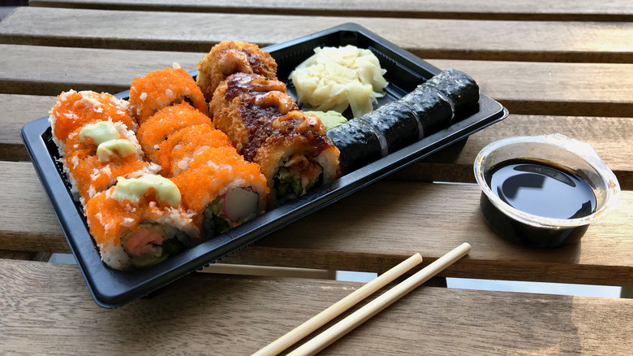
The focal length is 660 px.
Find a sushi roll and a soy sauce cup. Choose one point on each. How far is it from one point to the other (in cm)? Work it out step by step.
Sushi roll: pixel (405, 119), depth ≈ 34.7 cm
Soy sauce cup: pixel (544, 180), depth ≈ 31.9 cm
Offset across the image ≈ 7.1 cm
Depth offset = 34.7 − 31.9 = 2.8 cm
Straight-line distance = √(offset across the image² + depth offset²) = √(7.1² + 2.8²) = 7.6 cm
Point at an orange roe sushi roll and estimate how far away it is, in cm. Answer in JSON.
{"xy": [139, 223], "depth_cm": 27.4}
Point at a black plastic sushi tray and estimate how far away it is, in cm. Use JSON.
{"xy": [275, 219], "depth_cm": 29.5}
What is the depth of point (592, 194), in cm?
31.3
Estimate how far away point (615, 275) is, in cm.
30.7
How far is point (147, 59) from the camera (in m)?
0.463
